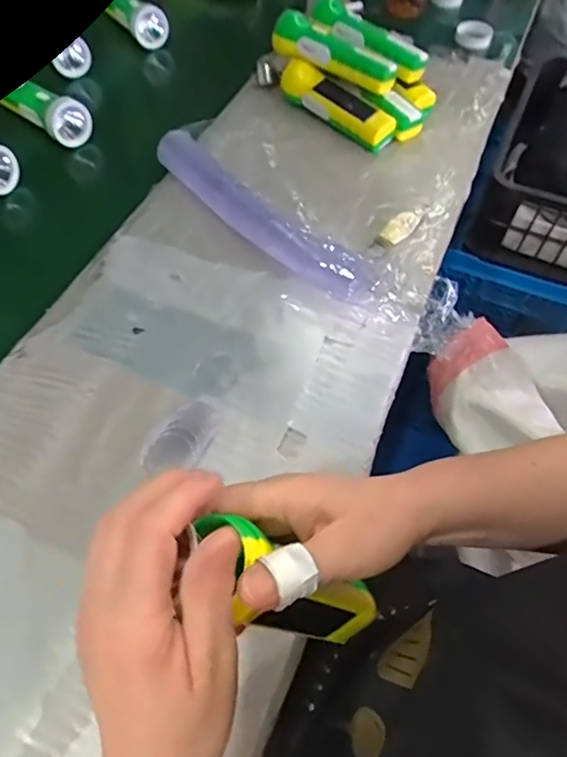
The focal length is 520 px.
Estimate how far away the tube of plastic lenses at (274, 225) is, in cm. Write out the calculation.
Edges: (159, 141), (369, 297)
Physical size ≈ 27.6 cm
Size in the image = √((369 − 159)² + (297 − 141)²) = 262 px
Distance from the camera = focal length × physical size / size in the image = 520 × 27.6 / 262 = 54.8 cm
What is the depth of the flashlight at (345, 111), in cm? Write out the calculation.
Edges: (282, 71), (391, 140)
Physical size ≈ 16.3 cm
Size in the image = √((391 − 282)² + (140 − 71)²) = 129 px
Distance from the camera = focal length × physical size / size in the image = 520 × 16.3 / 129 = 65.7 cm
